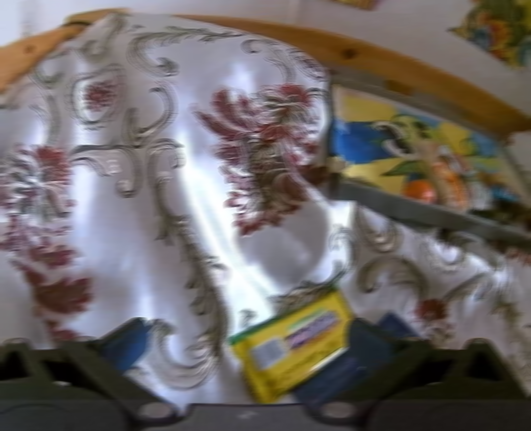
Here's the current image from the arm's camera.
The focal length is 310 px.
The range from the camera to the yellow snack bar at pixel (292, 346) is 21.3 centimetres.
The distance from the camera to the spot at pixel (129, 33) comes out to 26.5 centimetres.
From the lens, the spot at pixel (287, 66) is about 34.2 centimetres away.
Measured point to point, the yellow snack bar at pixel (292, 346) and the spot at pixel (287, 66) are 30.5 centimetres apart.
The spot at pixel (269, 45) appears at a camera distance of 34.7 centimetres.
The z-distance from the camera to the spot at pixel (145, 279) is 20.6 centimetres.
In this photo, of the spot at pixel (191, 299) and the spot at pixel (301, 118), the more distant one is the spot at pixel (301, 118).
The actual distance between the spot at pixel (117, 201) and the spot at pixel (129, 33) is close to 19.4 centimetres.
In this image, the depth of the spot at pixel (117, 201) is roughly 22.1 centimetres.
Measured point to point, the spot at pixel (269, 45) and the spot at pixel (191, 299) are 31.3 centimetres apart.
